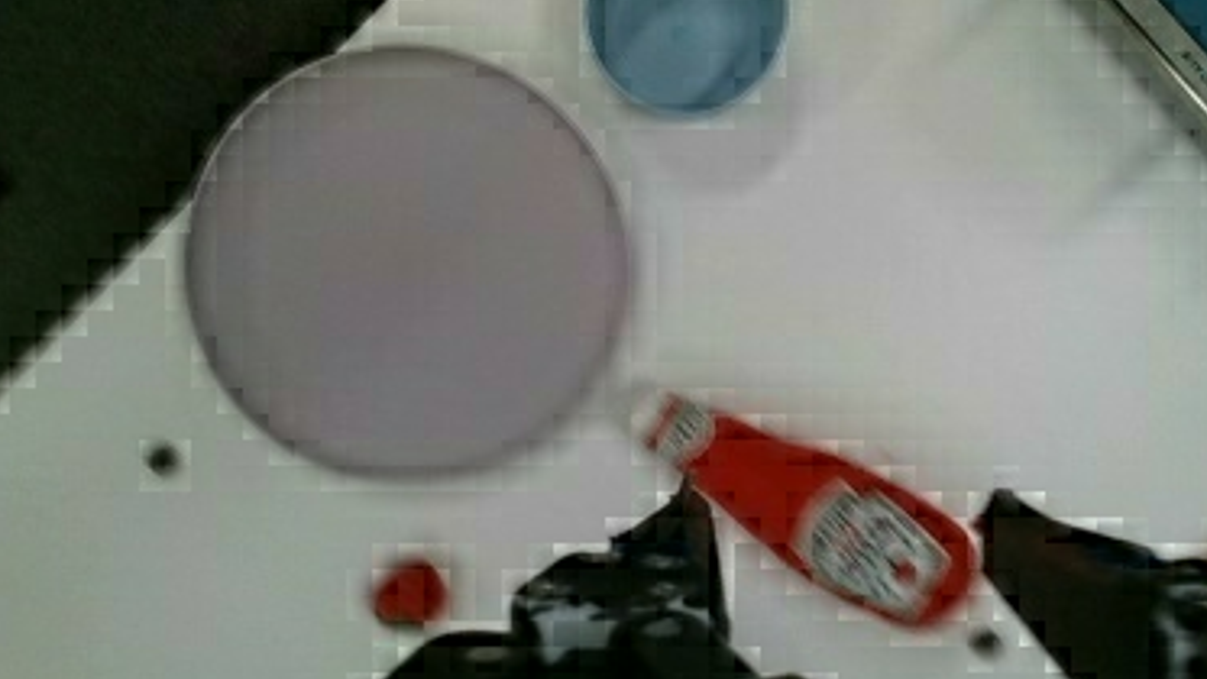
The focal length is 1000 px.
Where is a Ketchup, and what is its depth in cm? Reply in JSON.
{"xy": [768, 486], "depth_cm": 53.4}
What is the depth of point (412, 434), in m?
0.559
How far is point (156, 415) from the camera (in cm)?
56.8
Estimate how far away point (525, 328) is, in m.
0.565
